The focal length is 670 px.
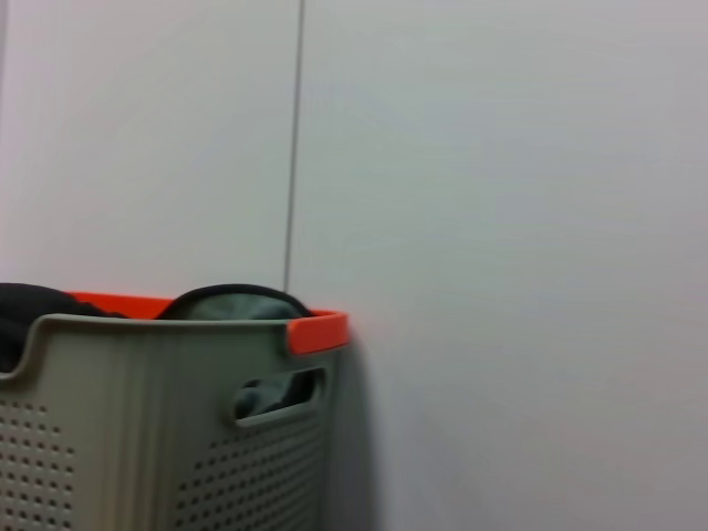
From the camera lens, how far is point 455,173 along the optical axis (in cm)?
54.7

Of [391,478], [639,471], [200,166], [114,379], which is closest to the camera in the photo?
[114,379]

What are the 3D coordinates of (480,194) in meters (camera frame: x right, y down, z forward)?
(0.096, -0.060, 0.537)

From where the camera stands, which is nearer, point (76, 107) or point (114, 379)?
point (114, 379)

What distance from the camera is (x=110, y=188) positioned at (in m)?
0.715

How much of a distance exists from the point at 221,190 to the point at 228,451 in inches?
11.94

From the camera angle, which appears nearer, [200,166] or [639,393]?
[639,393]

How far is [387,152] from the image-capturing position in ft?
1.889

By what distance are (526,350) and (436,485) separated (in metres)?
0.134

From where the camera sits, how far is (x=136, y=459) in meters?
0.372

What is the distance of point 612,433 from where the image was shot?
0.491 metres

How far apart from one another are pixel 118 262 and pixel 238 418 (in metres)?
0.330

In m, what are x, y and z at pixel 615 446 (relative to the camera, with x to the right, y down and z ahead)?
(0.184, 0.129, 0.490)

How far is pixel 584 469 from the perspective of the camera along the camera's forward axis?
19.61 inches

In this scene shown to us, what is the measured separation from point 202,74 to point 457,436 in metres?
0.421

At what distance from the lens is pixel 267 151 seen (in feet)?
2.074

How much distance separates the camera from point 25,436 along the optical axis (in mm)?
386

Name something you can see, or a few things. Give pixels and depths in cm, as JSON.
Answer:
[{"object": "pale wall", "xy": [520, 221], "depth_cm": 52.2}, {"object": "storage box", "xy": [156, 433], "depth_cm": 37.5}]
